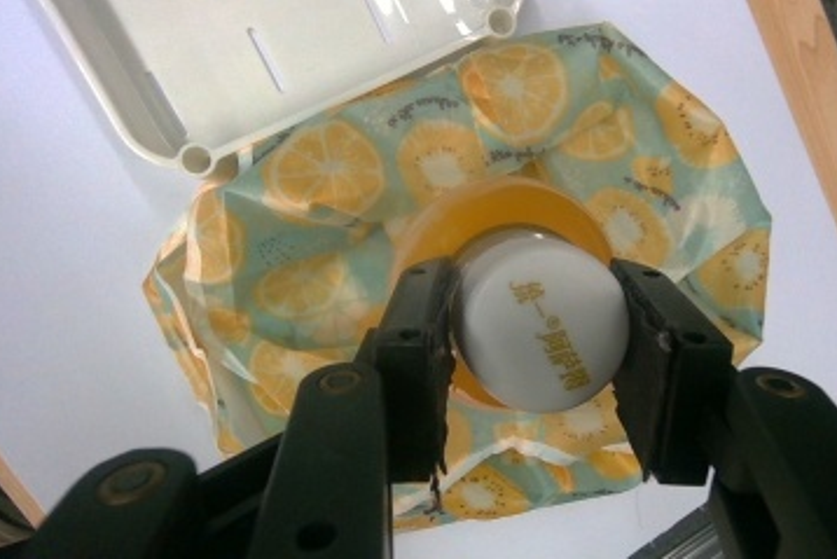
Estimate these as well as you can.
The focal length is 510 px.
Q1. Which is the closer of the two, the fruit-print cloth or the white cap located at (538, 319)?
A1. The white cap.

